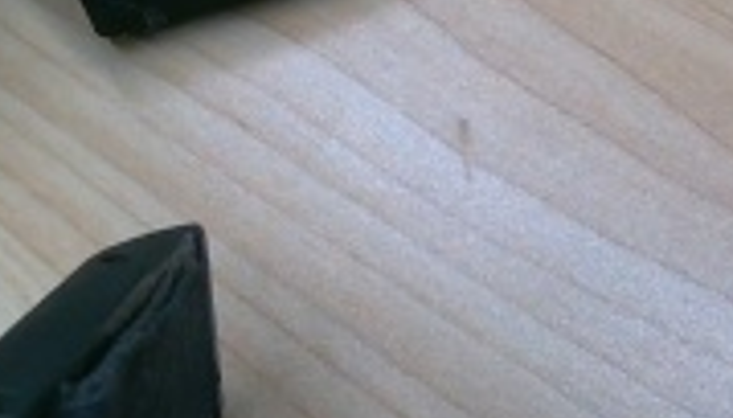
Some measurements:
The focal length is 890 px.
1. Which of the point at (190, 391) or the point at (124, 141) is the shorter distance from the camera?
I'd say the point at (190, 391).
2. The point at (14, 22) is less than 69 millimeters from camera, true? True or false?
false
3. What distance separates the point at (464, 252) from the camera?
It's roughly 111 millimeters from the lens.
4. For this image, determine the depth of the point at (100, 34).
The point at (100, 34) sits about 131 millimeters away.
